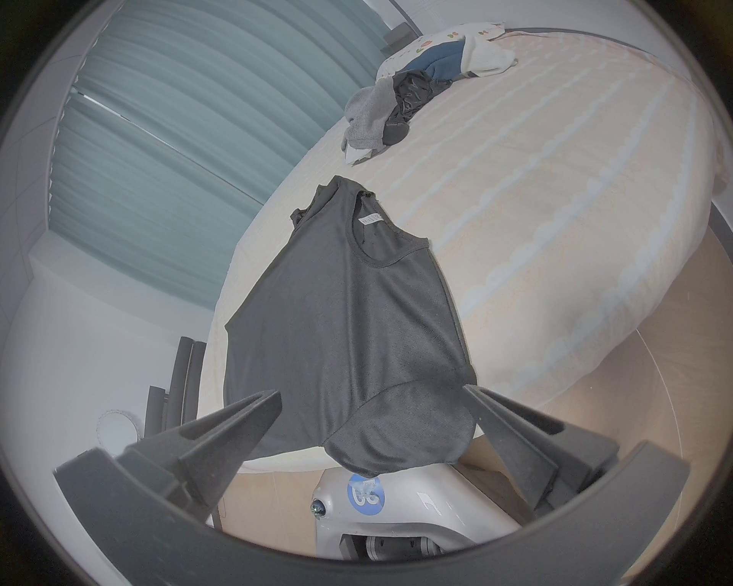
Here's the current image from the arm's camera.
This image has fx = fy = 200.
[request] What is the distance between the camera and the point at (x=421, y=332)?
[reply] about 6.7 inches
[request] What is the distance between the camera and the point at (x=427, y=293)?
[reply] about 7.3 inches
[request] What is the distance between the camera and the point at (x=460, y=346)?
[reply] about 5.8 inches
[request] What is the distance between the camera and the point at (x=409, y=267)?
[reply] about 8.3 inches
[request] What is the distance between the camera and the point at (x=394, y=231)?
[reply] about 10.0 inches
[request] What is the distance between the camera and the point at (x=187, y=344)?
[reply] about 66.1 inches
